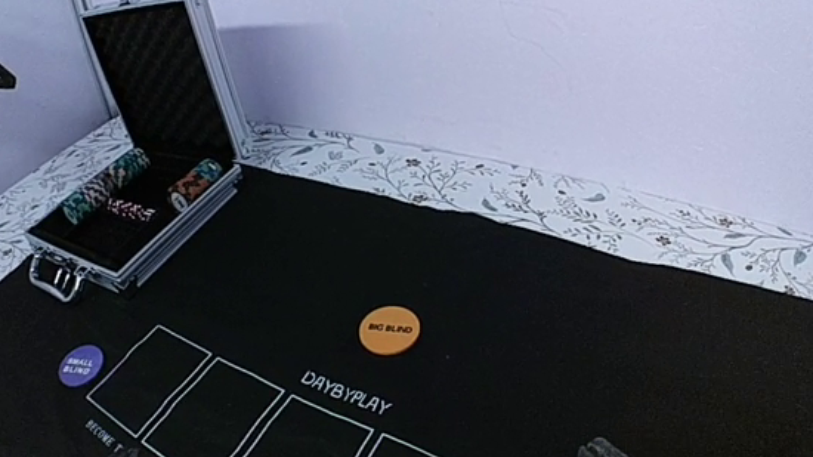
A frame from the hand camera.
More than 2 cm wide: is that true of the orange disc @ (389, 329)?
yes
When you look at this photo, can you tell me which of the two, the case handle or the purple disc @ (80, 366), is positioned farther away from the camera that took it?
case handle
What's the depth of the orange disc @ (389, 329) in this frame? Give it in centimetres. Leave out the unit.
39.3
